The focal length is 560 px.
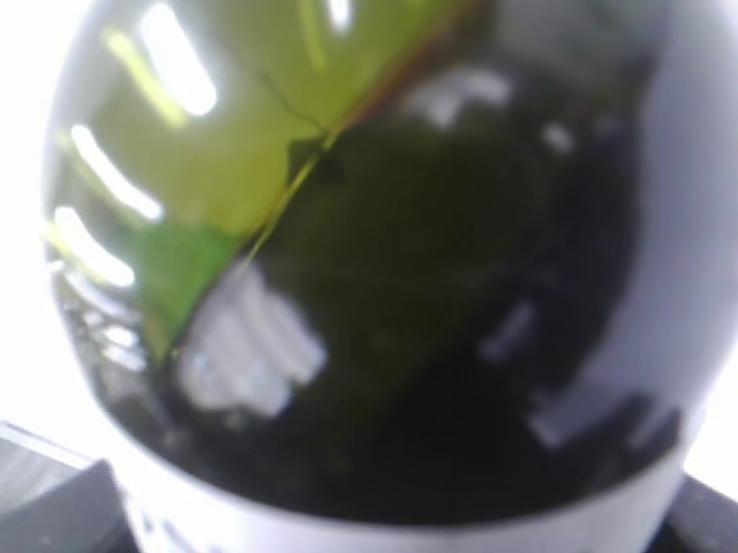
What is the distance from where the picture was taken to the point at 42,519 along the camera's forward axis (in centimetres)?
6.7

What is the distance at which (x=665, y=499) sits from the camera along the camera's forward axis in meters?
0.072

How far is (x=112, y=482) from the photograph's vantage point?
7.7 cm

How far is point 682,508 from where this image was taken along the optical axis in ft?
0.230

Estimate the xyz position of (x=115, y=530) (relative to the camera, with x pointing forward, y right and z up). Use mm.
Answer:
(65, -29, -31)

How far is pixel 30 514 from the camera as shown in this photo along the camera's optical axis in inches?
2.68

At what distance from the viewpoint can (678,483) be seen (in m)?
0.078

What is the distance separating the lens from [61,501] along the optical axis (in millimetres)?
72

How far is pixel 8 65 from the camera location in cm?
33.8

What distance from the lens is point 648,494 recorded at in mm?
74
